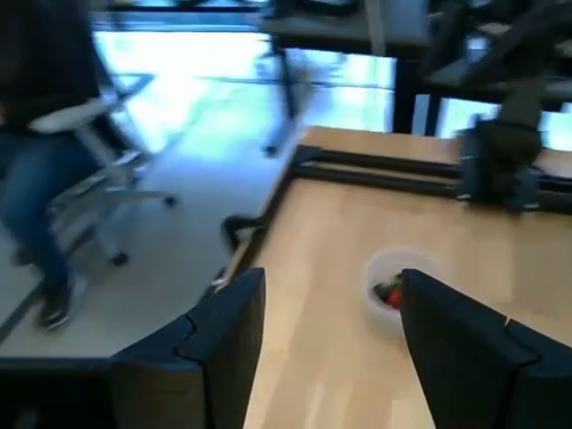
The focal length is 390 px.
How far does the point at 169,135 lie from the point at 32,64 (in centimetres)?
108.6

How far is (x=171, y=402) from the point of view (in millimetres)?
45

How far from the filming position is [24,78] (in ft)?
4.392

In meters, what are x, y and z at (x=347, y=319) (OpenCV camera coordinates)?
(0.085, 0.146, 0.530)

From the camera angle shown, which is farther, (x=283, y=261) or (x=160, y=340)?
(x=283, y=261)

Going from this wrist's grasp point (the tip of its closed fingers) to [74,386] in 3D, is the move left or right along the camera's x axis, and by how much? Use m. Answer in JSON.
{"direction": "left", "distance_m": 0.034}

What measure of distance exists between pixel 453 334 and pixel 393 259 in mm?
460

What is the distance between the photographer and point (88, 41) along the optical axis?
1.416 m

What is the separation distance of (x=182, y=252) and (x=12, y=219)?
644mm

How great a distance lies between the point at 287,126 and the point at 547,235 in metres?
1.866

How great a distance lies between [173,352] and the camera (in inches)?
2.41

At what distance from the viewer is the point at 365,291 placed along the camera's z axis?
49.1 centimetres

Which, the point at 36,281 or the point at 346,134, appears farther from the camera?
the point at 36,281

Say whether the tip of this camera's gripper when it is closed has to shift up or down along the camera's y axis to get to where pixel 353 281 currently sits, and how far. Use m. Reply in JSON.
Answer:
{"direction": "down", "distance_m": 0.080}

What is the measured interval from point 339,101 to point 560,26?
203.6 centimetres

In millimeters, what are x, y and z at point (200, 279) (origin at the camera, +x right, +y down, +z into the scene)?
(-357, 274, 1638)

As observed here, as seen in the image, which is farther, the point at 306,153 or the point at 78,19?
the point at 78,19

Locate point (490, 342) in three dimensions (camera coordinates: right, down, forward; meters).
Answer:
(0.035, 0.022, 0.064)

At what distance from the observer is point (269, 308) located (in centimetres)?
55.9

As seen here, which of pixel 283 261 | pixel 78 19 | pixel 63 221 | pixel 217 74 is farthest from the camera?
pixel 217 74

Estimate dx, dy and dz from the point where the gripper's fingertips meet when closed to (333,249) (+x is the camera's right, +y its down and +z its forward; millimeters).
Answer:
(62, 36, 508)

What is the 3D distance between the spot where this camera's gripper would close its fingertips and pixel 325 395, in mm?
411

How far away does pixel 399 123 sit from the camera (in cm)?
91.1

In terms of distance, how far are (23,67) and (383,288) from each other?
142.4 centimetres

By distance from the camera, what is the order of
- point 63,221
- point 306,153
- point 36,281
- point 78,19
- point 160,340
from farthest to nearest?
point 63,221
point 36,281
point 78,19
point 306,153
point 160,340

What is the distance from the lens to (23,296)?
169.9cm

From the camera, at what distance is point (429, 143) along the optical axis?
75.7 centimetres
